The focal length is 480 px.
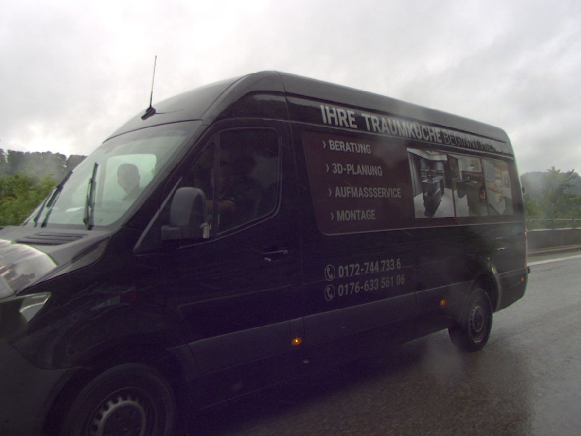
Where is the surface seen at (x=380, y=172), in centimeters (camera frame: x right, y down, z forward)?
(77, -38, 429)

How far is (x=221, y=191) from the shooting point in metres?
3.28

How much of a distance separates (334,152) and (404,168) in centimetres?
99

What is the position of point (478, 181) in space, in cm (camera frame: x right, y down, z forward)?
(211, -40, 570)

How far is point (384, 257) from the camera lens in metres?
4.20

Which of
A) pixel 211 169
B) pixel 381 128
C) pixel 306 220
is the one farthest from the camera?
pixel 211 169

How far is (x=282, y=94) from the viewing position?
346 centimetres

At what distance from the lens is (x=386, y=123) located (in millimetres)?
4382

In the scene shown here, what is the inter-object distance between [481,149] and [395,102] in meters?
1.55

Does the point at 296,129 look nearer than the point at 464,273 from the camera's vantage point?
Yes

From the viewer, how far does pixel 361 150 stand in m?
4.16

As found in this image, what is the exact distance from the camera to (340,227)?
386cm

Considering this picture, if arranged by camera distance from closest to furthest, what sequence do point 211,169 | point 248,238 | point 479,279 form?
point 248,238 < point 211,169 < point 479,279

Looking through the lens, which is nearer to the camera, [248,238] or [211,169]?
[248,238]

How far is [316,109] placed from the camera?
3.78m

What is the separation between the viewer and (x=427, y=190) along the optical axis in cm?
481

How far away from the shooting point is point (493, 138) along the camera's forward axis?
610 centimetres

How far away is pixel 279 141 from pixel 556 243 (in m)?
20.3

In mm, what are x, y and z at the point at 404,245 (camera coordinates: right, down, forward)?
(1013, 238, 4453)

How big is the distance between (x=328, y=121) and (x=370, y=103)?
63 cm

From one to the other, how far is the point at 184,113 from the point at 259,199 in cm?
102

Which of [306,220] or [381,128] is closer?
[306,220]

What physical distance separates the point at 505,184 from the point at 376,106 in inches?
112
